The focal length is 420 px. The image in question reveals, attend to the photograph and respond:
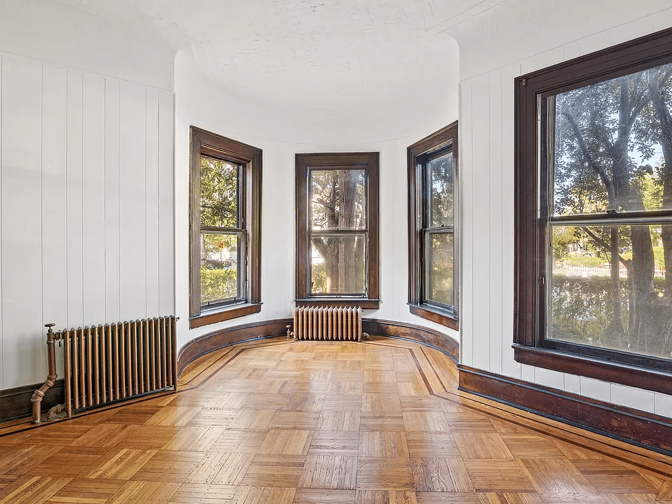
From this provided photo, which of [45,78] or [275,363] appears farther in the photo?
[275,363]

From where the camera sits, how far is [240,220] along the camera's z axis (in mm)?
5058

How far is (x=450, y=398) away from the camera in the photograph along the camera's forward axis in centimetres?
321

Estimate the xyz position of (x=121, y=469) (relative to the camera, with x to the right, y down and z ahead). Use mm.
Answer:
(-1113, 1130, 2255)

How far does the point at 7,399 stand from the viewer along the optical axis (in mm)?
2872

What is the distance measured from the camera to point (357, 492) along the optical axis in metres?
2.00

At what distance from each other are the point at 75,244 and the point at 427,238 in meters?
3.44

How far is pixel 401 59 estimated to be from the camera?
384cm

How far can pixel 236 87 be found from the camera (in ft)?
14.9

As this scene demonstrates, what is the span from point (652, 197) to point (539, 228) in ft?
2.14

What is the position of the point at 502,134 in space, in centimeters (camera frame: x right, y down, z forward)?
(120, -85, 301)

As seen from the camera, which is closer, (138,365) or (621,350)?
(621,350)

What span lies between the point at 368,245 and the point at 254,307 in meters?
1.61

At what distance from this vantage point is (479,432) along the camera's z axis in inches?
103

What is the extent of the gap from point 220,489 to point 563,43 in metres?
3.25

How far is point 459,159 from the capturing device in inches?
129

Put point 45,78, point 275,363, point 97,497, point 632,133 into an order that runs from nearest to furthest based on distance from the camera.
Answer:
point 97,497, point 632,133, point 45,78, point 275,363

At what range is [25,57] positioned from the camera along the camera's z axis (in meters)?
2.87

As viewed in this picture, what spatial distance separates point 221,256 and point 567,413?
3.63 meters

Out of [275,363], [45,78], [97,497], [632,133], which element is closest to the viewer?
[97,497]

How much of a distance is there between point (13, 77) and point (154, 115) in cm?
90

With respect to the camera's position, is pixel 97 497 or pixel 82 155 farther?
pixel 82 155

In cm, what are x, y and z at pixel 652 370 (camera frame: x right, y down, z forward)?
(176, 66, 231)
